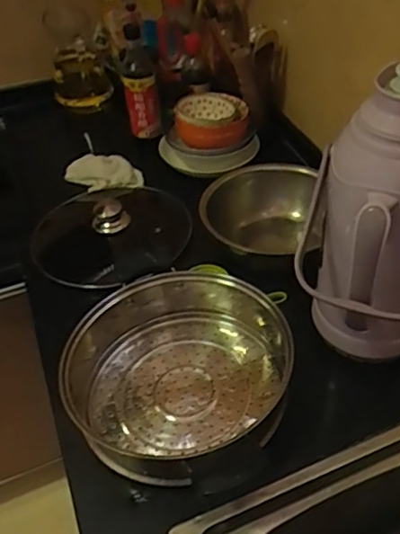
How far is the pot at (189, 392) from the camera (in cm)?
71.2
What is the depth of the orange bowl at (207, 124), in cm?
109.4
